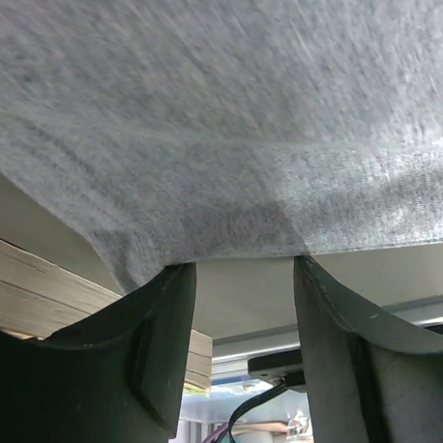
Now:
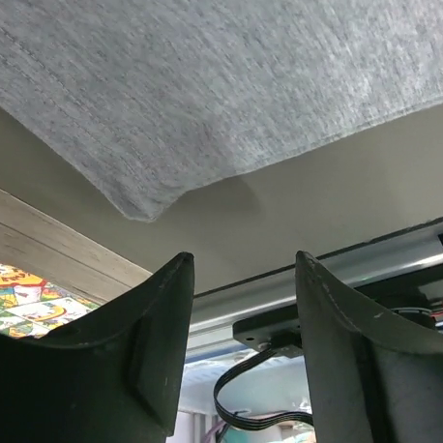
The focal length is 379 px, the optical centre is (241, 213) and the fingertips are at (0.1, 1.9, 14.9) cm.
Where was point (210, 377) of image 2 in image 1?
[215, 397]
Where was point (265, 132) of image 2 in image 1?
[287, 239]
